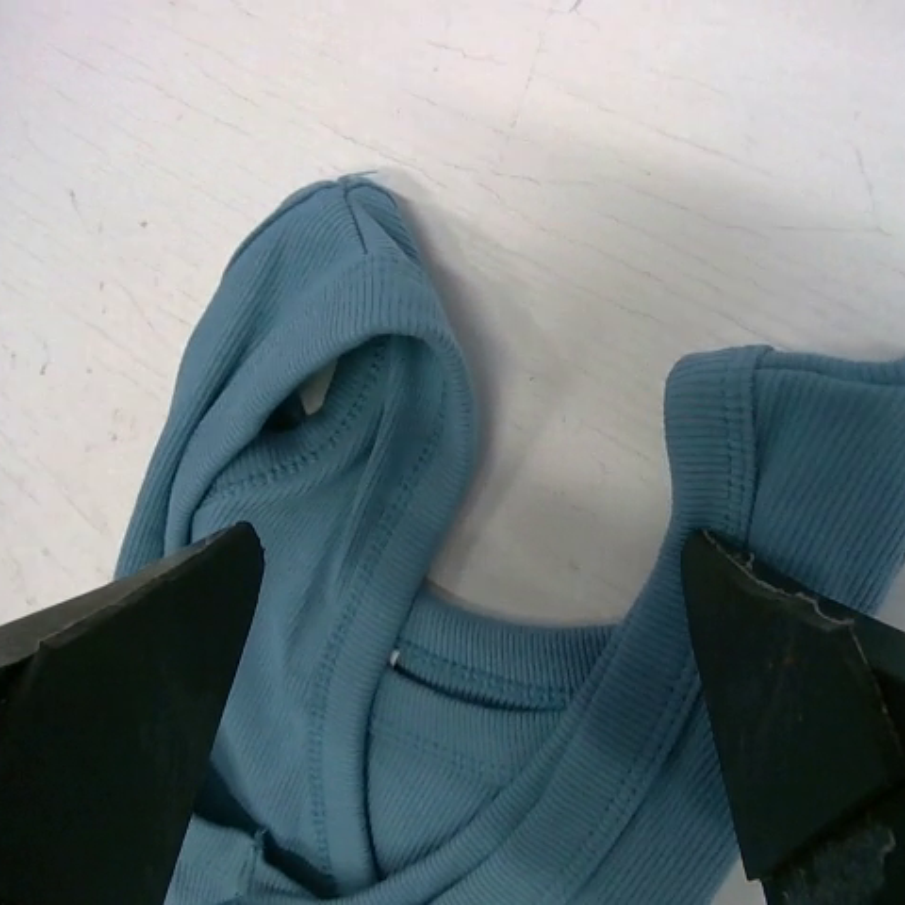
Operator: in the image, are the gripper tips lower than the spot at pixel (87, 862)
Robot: no
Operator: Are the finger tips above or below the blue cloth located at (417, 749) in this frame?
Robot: above
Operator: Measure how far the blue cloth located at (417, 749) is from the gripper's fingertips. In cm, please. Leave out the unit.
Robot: 6
